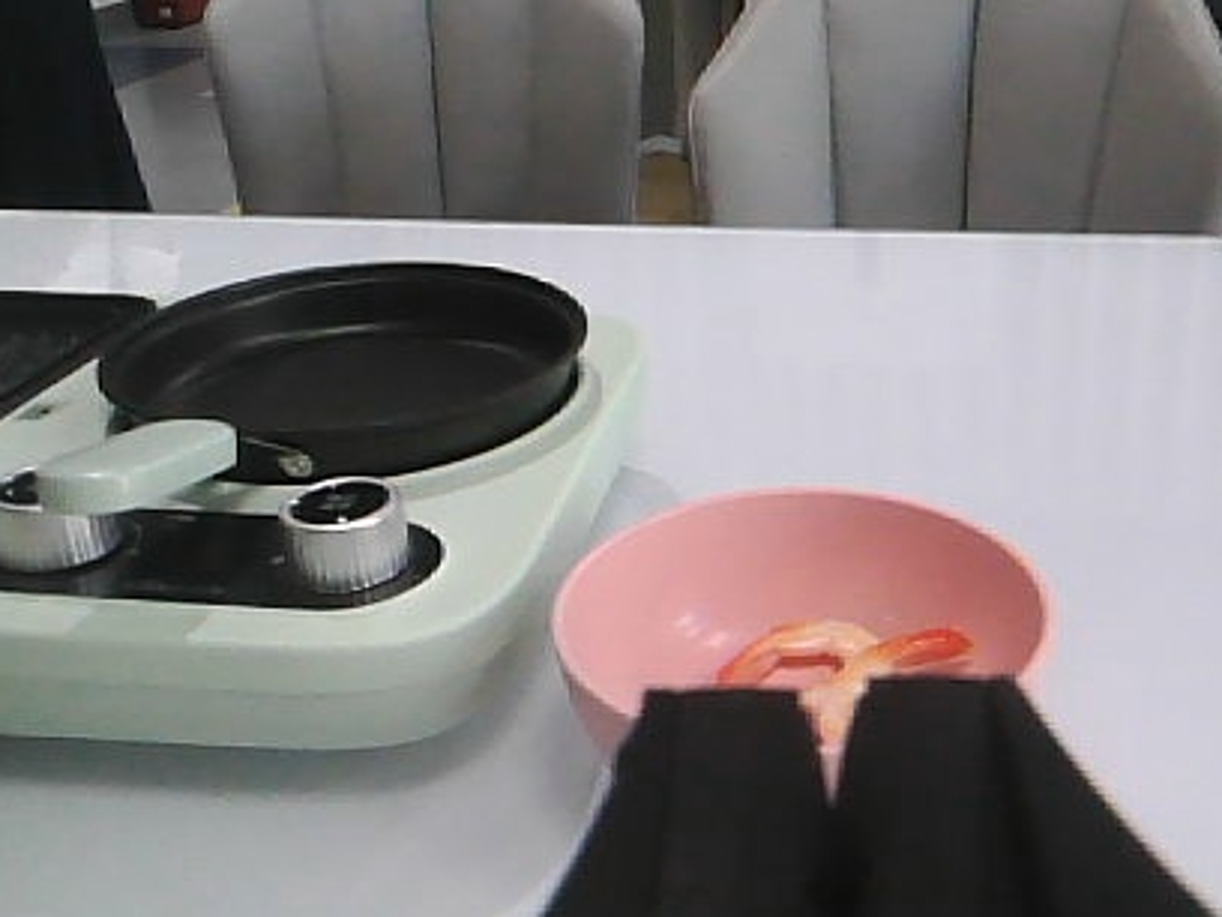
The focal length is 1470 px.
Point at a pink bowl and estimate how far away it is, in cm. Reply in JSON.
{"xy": [702, 576], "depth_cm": 44.1}
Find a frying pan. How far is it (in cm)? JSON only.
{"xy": [390, 367], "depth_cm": 55.7}
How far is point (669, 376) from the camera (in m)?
0.70
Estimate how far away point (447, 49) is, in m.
1.78
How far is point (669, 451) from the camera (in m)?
0.62
